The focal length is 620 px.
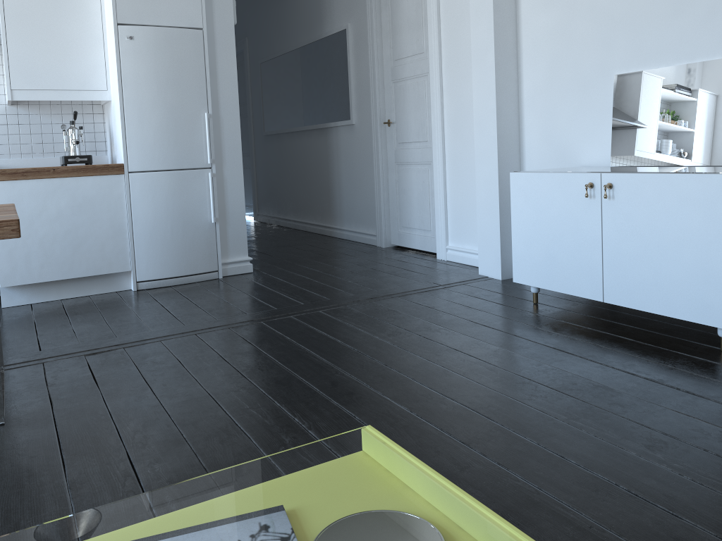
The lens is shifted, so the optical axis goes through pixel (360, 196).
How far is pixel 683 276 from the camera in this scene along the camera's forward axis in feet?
8.44

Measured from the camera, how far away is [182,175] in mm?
4376

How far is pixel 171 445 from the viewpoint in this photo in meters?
1.93

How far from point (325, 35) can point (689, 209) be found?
4478 millimetres

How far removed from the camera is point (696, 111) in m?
3.02

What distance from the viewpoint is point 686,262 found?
8.39 feet

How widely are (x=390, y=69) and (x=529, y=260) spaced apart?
266 cm

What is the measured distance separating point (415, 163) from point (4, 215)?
3477mm

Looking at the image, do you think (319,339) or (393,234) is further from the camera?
(393,234)

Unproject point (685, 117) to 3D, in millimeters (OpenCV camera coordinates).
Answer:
(1602, -392, 3064)

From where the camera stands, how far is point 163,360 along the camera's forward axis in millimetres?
2759

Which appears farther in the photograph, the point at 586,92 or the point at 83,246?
the point at 83,246

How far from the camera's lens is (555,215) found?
3146 mm

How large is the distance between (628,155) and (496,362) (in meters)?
1.50

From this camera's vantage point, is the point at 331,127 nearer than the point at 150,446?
No

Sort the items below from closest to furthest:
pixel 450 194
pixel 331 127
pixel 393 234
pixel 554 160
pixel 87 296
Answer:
pixel 554 160 < pixel 87 296 < pixel 450 194 < pixel 393 234 < pixel 331 127

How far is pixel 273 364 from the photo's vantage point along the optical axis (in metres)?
2.64

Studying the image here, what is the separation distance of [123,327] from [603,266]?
2481 mm

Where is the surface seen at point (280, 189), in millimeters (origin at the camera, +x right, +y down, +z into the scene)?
(-1005, -92, 7731)

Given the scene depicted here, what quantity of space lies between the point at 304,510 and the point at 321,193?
4.66 meters

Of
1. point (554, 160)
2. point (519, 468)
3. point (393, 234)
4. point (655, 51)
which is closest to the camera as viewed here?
point (519, 468)

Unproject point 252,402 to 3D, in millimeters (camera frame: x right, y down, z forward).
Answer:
(-393, 743, 2238)

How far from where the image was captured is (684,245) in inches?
101
